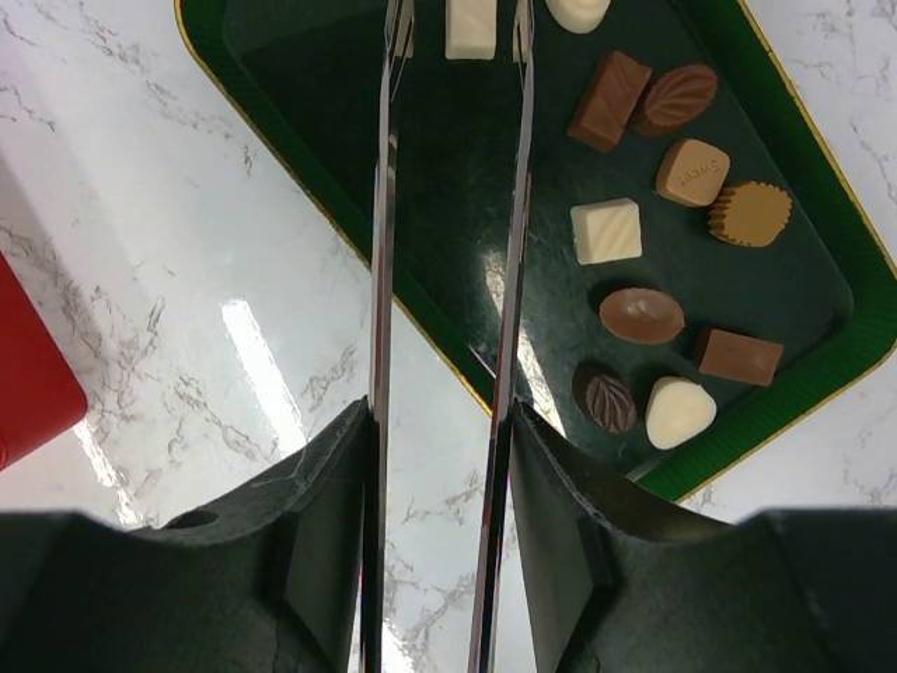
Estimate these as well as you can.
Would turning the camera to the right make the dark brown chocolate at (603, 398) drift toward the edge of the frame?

No.

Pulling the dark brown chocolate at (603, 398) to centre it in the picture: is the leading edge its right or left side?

Left.

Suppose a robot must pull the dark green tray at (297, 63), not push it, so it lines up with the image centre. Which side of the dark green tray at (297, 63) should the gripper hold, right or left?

Right.

